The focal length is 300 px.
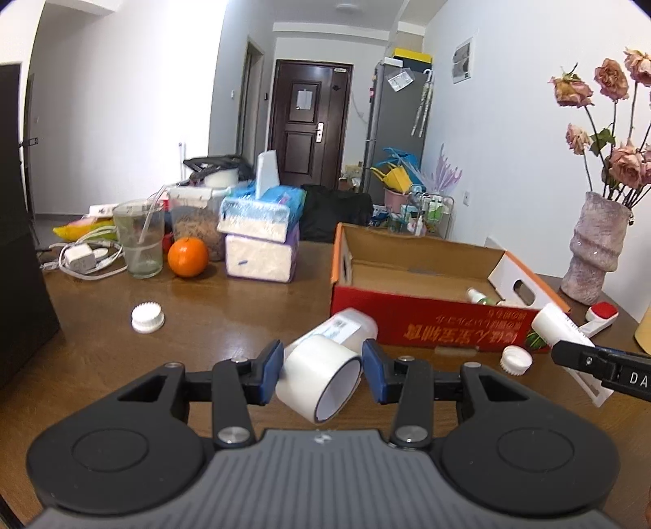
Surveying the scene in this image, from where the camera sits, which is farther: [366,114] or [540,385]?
[366,114]

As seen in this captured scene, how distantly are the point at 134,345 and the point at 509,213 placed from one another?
1.57 m

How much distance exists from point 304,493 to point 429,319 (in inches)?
12.19

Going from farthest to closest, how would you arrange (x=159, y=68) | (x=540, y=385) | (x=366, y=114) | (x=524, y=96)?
(x=366, y=114)
(x=159, y=68)
(x=524, y=96)
(x=540, y=385)

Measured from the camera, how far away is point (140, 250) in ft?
1.34

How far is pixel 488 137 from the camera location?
4.929 feet

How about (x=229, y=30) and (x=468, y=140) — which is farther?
(x=229, y=30)

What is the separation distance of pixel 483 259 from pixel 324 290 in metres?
0.32

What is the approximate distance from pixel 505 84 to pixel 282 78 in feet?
12.47

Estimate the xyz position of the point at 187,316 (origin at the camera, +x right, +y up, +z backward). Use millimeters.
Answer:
(-172, -57, -354)

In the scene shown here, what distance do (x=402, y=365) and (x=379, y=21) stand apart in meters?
4.56

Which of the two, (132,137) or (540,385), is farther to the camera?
(132,137)

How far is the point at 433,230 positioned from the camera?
203.1cm

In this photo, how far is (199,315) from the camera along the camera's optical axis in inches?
14.16

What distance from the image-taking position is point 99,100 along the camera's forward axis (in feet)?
7.04

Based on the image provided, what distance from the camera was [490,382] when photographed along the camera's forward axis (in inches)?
3.28

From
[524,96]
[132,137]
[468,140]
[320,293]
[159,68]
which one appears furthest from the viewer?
[132,137]

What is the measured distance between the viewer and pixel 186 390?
8.9 centimetres

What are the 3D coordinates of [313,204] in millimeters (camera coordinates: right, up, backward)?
(-67, 404, -1798)

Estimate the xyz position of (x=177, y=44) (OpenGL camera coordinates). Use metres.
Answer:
(-1.355, 2.095, -1.971)

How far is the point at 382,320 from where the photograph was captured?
332 mm

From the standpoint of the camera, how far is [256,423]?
0.757 ft

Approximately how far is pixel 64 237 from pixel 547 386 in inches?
34.69
